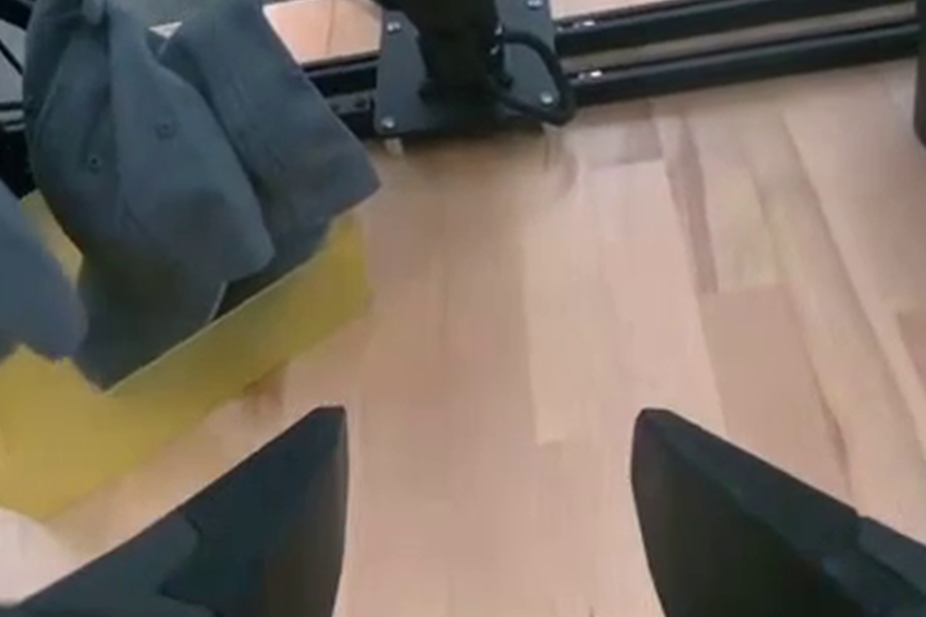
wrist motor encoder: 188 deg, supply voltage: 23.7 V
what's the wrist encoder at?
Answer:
188 deg
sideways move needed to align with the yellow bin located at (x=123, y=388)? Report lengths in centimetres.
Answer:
left by 16.6 cm
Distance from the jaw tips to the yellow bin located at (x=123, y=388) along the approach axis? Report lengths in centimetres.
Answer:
28.6 cm
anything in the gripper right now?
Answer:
No, the jaws are open with nothing between them.
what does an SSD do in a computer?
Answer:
It stores files and programs in flash memory, keeping them when the power is off.
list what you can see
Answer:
Two dark gripper jaws, a yellow container, grey-blue fabric items, black rails, a bolted black plate with a cable, and a wood-grain surface.
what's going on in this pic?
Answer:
A dark two-jaw gripper is open over a wood-grain surface, with a yellow container of grey-blue fabric items at the left and black metal rails at the back.
